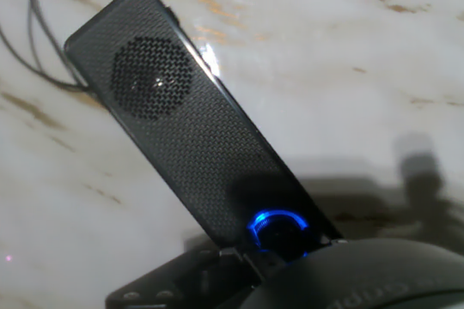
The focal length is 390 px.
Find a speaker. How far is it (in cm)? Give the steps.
Location: (131, 52)
Edge pixels: (157, 171), (241, 108)
Apparent size = √((241 - 157)² + (171 - 108)²) = 105 px
True size ≈ 6.2 cm
Depth = focal length · true size / apparent size = 390 · 6.2 / 105 = 23.0 cm
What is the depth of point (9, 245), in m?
0.283
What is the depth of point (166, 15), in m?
0.222
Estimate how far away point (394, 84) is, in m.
0.263
